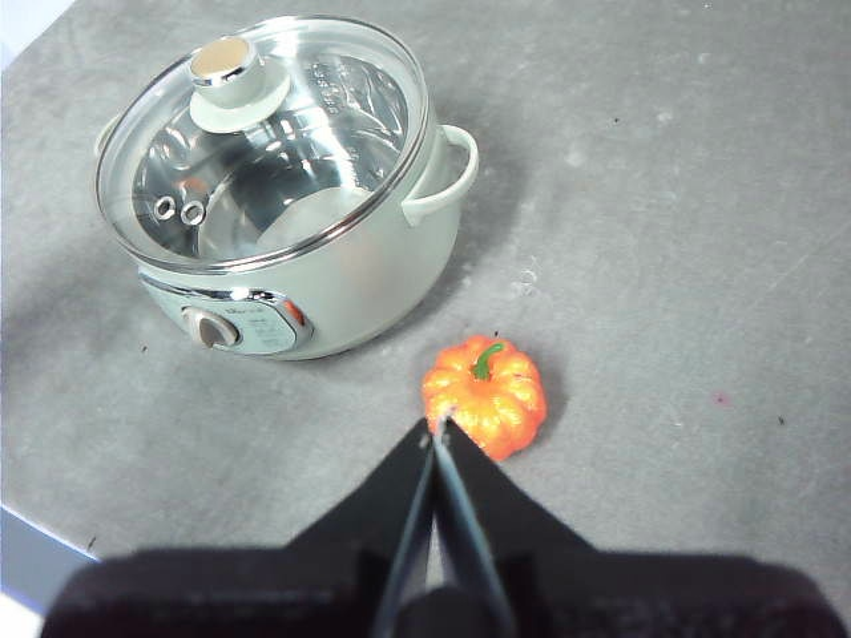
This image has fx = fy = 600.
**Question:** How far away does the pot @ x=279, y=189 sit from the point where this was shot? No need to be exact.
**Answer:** About 54 cm

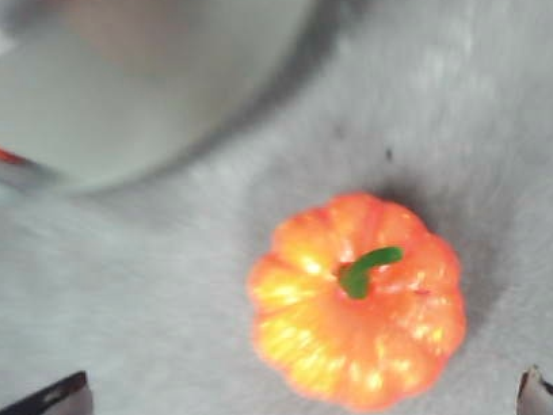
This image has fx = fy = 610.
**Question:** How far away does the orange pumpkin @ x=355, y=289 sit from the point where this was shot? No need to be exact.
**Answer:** About 21 cm

